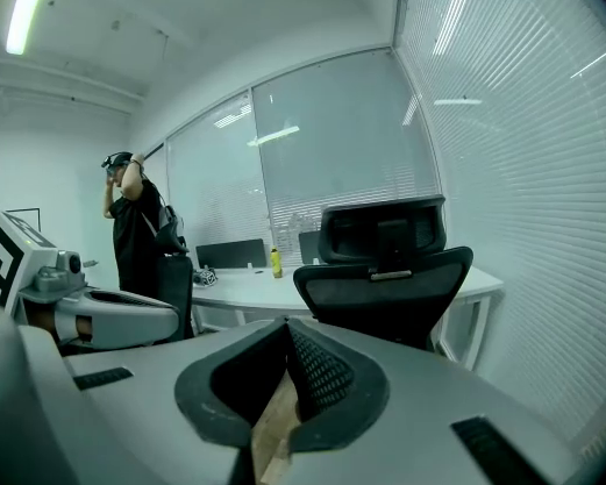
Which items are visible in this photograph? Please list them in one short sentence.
A person, black office chairs, a white desk, dark monitors or screens, a yellow bottle, window blinds and parts of robotic equipment are visible.

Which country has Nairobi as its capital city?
Kenya

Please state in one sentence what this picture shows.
The picture shows a wide-angle view of an office in which a person in dark clothing raises both hands to a headset, with robotic equipment in the foreground.

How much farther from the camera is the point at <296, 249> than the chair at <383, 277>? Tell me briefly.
0.935 meters farther.

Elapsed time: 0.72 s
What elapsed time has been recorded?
0.72 s

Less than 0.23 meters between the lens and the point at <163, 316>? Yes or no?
yes

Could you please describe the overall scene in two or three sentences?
The scene is a bright office with white walls, glass panels and horizontal blinds, seen through a wide-angle lens. A person in black stands on the left with both hands raised to their head, while a black mesh chair stands before a white desk. Grey and black gripper parts fill the foreground.

